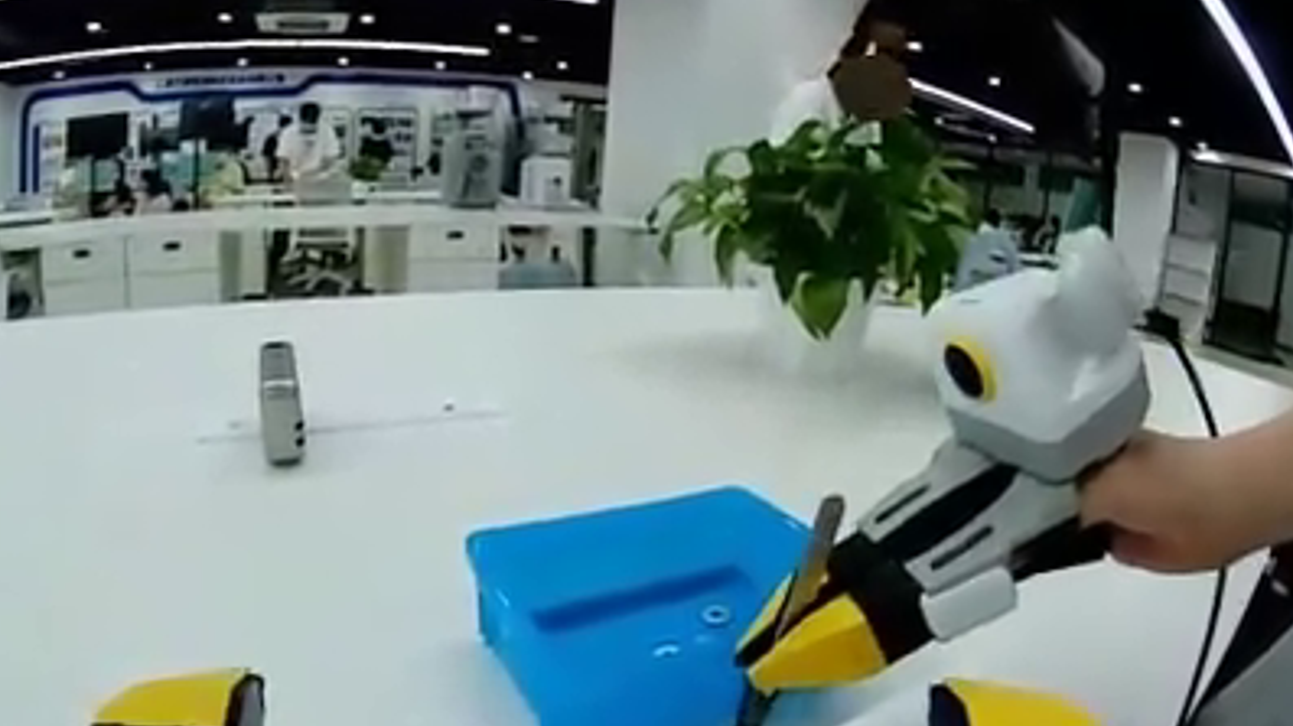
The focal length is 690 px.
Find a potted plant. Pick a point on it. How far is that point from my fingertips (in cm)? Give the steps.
Where the fingertips would meet: pixel (626, 673), depth ≈ 11.6 cm
Potted plant: pixel (851, 209), depth ≈ 70.0 cm
Ahead = object depth - fingertip depth = 70.0 - 11.6 = 58.4 cm
Right of the fingertips ≈ 26.1 cm
Down from the fingertips ≈ -21.3 cm
Total distance = √(ahead² + right² + down²) = √(58.4² + 26.1² + (-21.3)²) = 67.4 cm
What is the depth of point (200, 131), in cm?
429.9
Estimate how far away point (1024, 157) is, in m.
4.20
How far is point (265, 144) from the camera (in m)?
4.67
